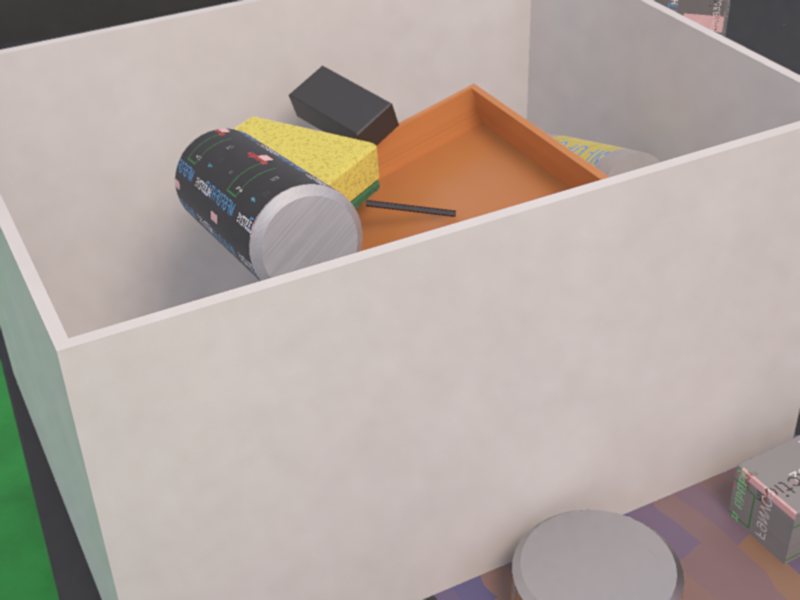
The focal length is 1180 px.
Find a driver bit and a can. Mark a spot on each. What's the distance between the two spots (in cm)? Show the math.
Driver bit: pixel (410, 208), depth ≈ 65.5 cm
Can: pixel (264, 205), depth ≈ 50.6 cm
Difference in the image plane ≈ 6.5 cm
Depth difference = 65.5 - 50.6 = 14.9 cm
Straight-line distance = √(difference in the image plane² + depth difference²) = √(6.5² + 14.9²) = 16.3 cm
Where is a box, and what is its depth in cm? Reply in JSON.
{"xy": [343, 107], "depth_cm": 70.0}
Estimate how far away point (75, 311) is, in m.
0.77
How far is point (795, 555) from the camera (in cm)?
62.7
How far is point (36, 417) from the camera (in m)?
0.69
